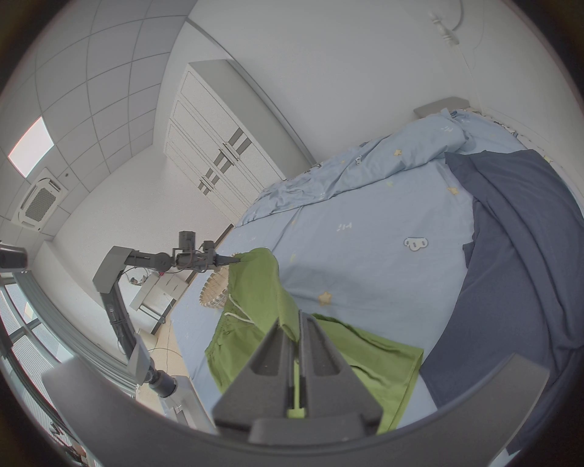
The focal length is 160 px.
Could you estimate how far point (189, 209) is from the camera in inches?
109.04

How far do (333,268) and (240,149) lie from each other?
4.799 feet

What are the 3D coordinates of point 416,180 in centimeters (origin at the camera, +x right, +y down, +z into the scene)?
(40.2, -17.3, 40.5)

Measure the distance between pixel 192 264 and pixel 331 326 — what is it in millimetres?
410

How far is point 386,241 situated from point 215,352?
1.862 ft

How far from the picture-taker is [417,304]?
21.1 centimetres

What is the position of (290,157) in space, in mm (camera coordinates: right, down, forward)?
(-3, -787, 1526)

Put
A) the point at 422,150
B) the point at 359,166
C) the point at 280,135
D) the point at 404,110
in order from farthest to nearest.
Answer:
1. the point at 280,135
2. the point at 404,110
3. the point at 359,166
4. the point at 422,150

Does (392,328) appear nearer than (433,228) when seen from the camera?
Yes

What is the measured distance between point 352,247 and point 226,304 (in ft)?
1.484

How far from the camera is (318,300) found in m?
0.354

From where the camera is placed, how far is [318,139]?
149.5cm

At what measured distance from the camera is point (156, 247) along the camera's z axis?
2499mm

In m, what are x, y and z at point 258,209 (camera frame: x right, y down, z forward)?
(-0.236, -0.181, 1.132)

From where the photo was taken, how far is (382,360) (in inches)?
6.77

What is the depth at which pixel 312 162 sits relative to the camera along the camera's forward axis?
5.638 ft

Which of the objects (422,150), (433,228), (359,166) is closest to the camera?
(433,228)

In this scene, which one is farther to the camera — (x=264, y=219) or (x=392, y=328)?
(x=264, y=219)

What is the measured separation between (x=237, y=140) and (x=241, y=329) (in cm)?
151.0

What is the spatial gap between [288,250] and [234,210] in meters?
1.899

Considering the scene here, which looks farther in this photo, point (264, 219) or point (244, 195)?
point (244, 195)

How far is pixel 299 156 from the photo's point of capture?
1631 mm

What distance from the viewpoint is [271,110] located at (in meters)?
1.412
